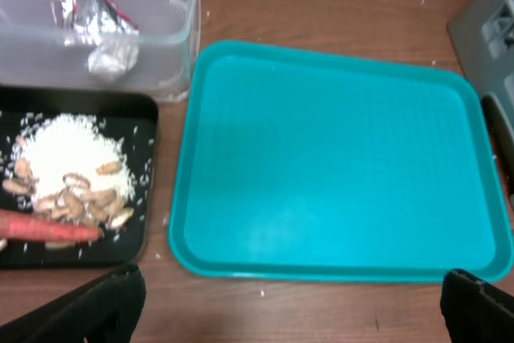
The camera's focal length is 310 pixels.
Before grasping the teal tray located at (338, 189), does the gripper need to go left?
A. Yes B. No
B. No
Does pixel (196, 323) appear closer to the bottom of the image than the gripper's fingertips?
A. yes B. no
A. yes
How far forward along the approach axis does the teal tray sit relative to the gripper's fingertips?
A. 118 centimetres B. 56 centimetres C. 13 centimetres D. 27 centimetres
D. 27 centimetres
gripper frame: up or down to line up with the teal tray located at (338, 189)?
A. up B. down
B. down
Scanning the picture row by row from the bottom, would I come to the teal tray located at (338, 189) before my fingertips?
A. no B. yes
A. no
